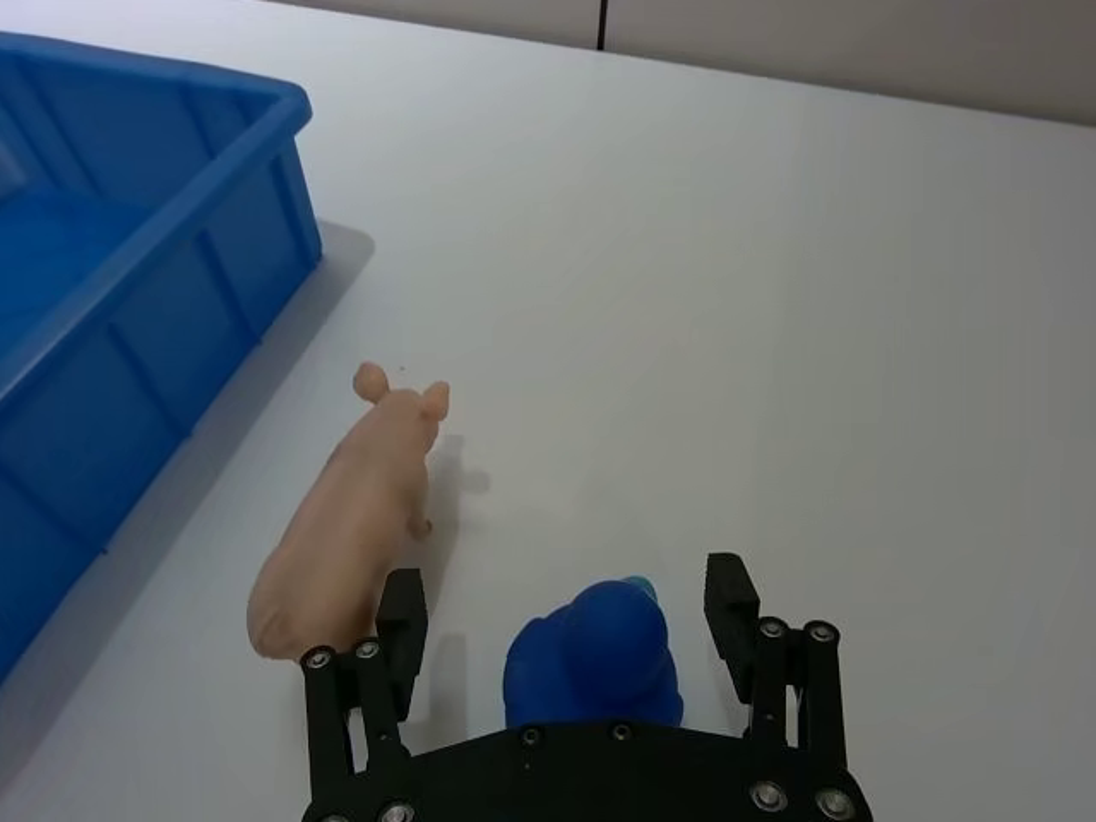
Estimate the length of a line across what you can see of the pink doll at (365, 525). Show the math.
Actual size ~ 2.9 cm
Endpoints: (305, 496), (407, 545)
Size in pixels = sqrt((407 - 305)**2 + (545 - 496)**2) = 113 px
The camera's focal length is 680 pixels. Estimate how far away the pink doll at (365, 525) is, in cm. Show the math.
Distance = focal length * actual size / size in pixels = 680 * 2.9 / 113 = 17.5 cm
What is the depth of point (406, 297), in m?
0.286
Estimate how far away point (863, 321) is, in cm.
28.2
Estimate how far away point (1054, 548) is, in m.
0.218
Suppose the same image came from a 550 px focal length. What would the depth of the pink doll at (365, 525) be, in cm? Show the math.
Distance = focal length * actual size / size in pixels = 550 * 2.9 / 113 = 14.1 cm
